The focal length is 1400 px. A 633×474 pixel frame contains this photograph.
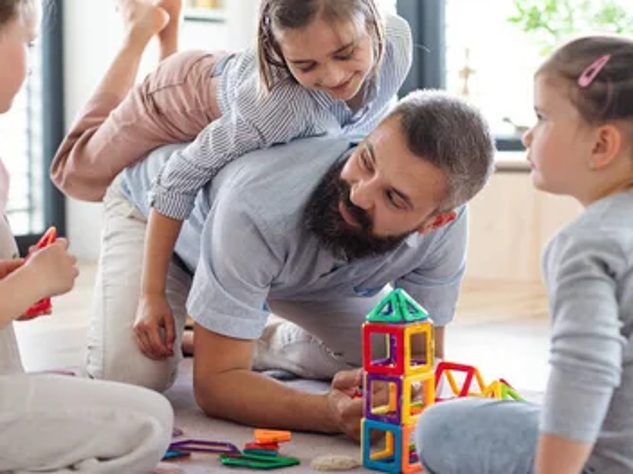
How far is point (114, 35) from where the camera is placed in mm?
4593

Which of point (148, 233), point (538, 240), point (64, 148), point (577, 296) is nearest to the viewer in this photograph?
point (577, 296)

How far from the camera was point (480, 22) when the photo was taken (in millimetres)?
4560

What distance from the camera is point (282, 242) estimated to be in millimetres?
2072

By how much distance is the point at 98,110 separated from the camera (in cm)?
290

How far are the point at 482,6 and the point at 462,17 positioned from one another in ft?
0.26

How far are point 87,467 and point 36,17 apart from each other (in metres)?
0.58

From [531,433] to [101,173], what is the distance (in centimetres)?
137

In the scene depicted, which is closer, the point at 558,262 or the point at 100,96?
the point at 558,262

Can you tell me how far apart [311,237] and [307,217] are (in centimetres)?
4

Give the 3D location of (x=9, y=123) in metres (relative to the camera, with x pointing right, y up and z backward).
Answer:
(-1.03, 0.38, -4.69)

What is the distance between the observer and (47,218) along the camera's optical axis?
479cm

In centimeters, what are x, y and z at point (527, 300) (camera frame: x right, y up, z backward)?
(58, -17, -387)

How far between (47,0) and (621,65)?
3.63 metres

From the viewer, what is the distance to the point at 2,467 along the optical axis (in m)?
1.73

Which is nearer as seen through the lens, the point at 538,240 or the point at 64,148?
the point at 64,148

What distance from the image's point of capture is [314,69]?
2.09 metres

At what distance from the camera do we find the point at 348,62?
82.4 inches

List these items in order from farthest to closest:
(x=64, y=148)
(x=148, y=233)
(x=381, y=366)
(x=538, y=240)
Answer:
(x=538, y=240), (x=64, y=148), (x=148, y=233), (x=381, y=366)

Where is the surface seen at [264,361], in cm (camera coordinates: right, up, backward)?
(-10, -23, -264)

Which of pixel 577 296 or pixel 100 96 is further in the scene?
pixel 100 96

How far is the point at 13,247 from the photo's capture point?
199cm

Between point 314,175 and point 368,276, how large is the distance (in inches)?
9.8
